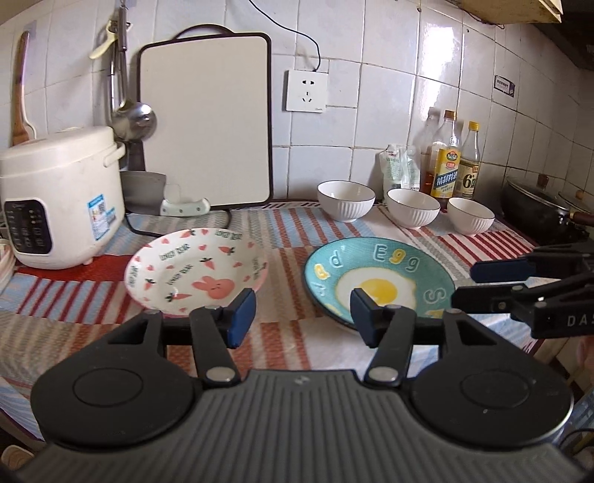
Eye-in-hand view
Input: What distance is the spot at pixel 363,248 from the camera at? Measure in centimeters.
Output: 42.0
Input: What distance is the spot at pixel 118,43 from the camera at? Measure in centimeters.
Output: 37.2
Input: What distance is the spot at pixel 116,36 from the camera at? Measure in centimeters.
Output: 36.2
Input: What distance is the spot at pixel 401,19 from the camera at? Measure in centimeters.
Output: 49.0
